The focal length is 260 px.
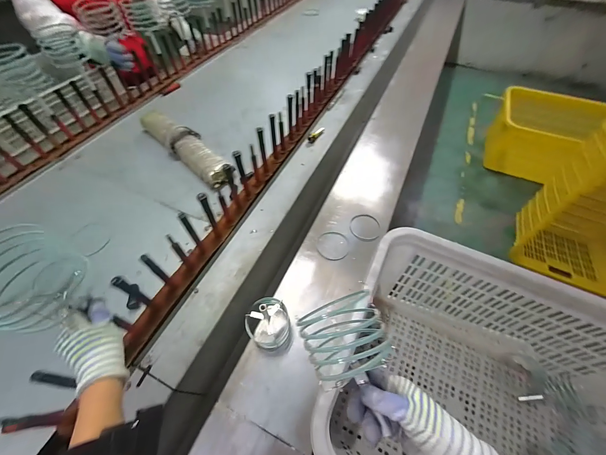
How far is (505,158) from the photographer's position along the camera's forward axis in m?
1.634

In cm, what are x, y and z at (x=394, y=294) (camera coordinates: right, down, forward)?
(33.8, 24.6, 94.2)

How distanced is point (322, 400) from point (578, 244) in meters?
1.655

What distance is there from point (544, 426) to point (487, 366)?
181 millimetres

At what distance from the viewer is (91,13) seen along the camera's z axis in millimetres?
753

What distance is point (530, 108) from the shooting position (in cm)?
162.8

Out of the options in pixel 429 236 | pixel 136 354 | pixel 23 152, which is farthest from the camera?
pixel 23 152

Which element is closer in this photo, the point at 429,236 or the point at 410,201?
the point at 429,236

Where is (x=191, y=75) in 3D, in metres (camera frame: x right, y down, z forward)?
(-0.475, -0.648, 1.094)

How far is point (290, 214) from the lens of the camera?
0.723m

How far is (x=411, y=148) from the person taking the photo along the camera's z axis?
1.061m

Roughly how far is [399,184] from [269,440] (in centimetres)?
86.3

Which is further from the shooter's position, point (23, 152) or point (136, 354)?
point (23, 152)

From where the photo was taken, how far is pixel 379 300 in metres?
0.980

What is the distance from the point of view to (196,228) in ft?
2.224

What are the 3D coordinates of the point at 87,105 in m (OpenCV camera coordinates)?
(-0.731, -0.413, 0.869)

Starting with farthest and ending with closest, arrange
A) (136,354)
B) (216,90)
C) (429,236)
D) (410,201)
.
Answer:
(410,201), (216,90), (429,236), (136,354)

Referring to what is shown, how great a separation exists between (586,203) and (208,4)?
204.1 centimetres

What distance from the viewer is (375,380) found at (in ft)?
1.085

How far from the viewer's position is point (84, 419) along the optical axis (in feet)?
0.983

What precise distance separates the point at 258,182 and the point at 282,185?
73 mm

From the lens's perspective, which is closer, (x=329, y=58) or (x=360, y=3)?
(x=329, y=58)

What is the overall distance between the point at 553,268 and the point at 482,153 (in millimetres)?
893
